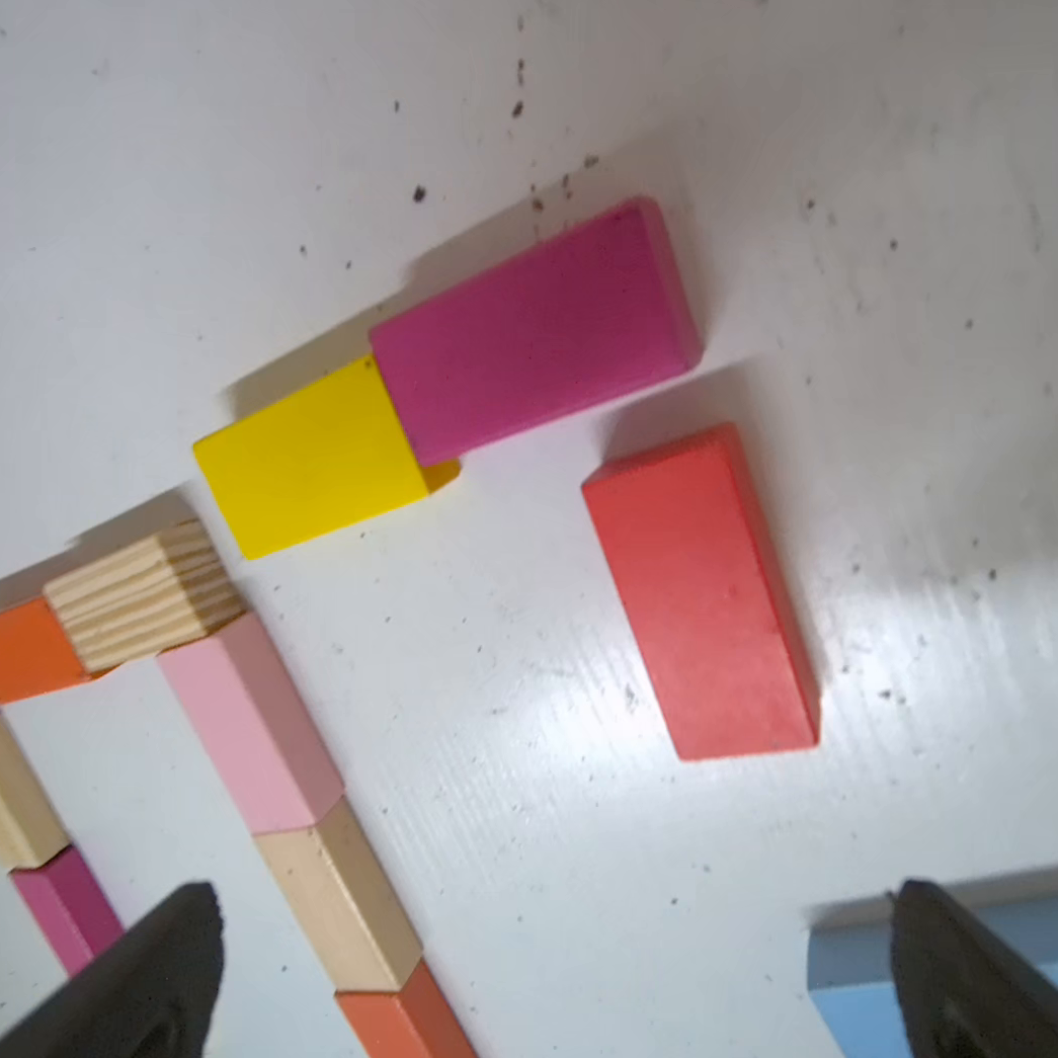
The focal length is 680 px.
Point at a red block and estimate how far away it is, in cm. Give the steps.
Pixel: (671, 503)
Endpoints: (656, 448), (750, 753)
Apparent span = √((750 − 656)² + (753 − 448)²) = 319 px
Actual span ≈ 6.0 cm
Depth = focal length × actual span / apparent span = 680 × 6.0 / 319 = 12.8 cm
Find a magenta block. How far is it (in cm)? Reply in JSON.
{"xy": [570, 326], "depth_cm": 12.3}
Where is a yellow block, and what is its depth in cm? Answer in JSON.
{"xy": [314, 465], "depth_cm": 15.1}
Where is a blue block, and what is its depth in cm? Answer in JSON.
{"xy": [1056, 933], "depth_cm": 13.3}
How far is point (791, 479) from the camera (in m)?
0.133
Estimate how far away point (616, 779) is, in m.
0.168
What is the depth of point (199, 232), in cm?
15.9
